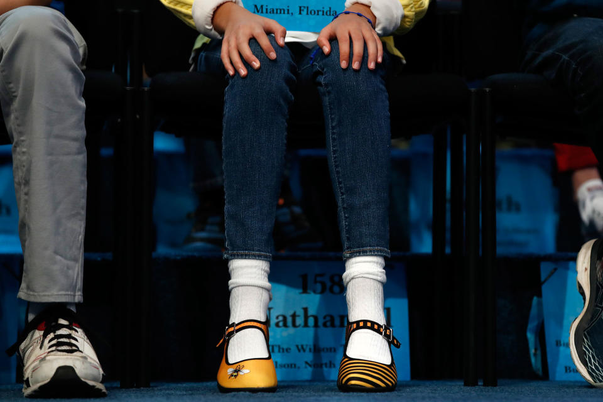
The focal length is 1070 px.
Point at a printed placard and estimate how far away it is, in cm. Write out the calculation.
Location: (325, 318)
Edge pixels: (269, 321), (407, 313)
Apparent size = √((407 - 269)² + (321 - 313)²) = 138 px
Physical size ≈ 23.1 cm
Distance = focal length · physical size / apparent size = 1070 · 23.1 / 138 = 179.1 cm
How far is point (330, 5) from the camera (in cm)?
177.2
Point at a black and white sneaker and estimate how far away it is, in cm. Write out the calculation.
Location: (58, 358)
Edge pixels: (34, 319), (83, 397)
Apparent size = √((83 - 34)² + (397 - 319)²) = 92 px
Physical size ≈ 11.9 cm
Distance = focal length · physical size / apparent size = 1070 · 11.9 / 92 = 138.4 cm
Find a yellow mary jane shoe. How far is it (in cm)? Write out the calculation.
Location: (248, 367)
Edge pixels: (243, 321), (249, 391)
Apparent size = √((249 - 243)² + (391 - 321)²) = 70 px
Physical size ≈ 9.3 cm
Distance = focal length · physical size / apparent size = 1070 · 9.3 / 70 = 142.2 cm
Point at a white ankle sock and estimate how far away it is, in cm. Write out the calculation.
Location: (365, 306)
Edge pixels: (363, 256), (372, 360)
Apparent size = √((372 - 363)² + (360 - 256)²) = 104 px
Physical size ≈ 14.4 cm
Distance = focal length · physical size / apparent size = 1070 · 14.4 / 104 = 148.2 cm
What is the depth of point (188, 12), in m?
1.673
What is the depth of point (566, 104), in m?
1.632
